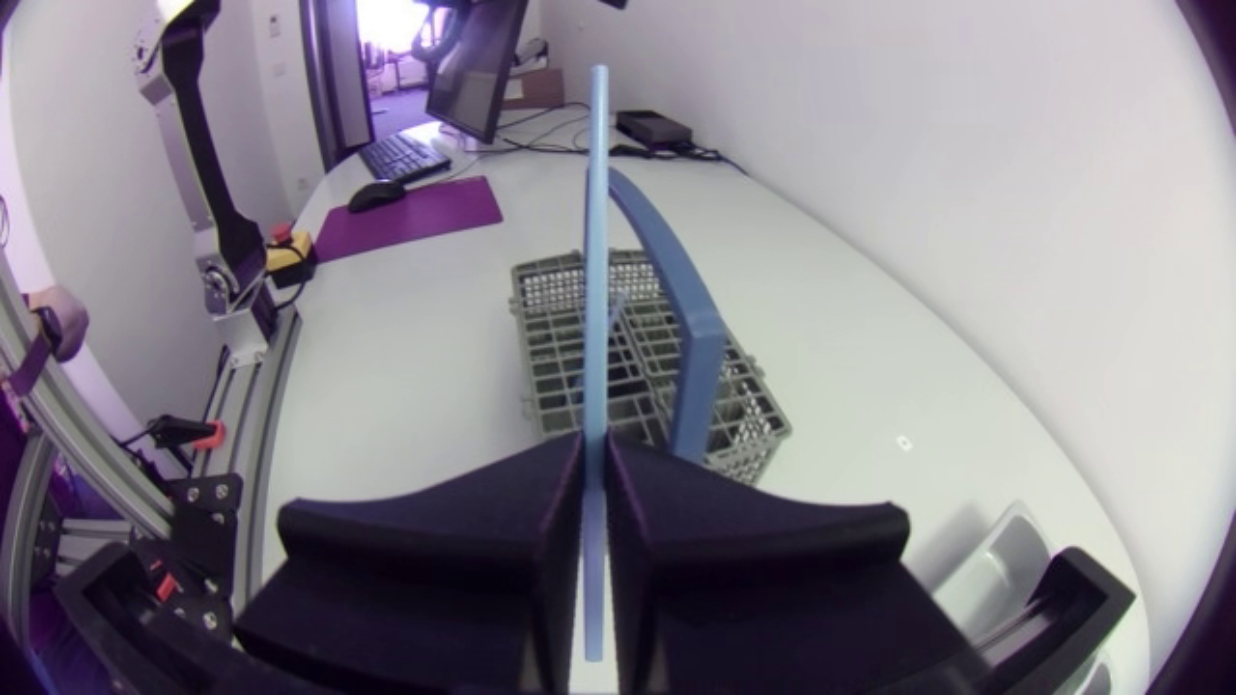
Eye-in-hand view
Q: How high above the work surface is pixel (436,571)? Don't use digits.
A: Two hundred seventy millimetres.
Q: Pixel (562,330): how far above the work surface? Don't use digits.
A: One hundred twenty-one millimetres.
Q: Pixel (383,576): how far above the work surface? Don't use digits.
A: Two hundred sixty-seven millimetres.
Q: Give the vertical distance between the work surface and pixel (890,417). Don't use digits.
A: Zero millimetres.
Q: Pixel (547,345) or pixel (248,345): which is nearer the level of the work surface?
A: Pixel (248,345).
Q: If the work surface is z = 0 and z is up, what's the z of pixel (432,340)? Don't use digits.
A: Zero millimetres.
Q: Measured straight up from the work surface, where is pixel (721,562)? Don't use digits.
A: Two hundred seventy-three millimetres.
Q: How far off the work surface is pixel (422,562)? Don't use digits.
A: Two hundred seventy-one millimetres.
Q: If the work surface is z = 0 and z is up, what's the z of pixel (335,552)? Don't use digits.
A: Two hundred seventy millimetres.
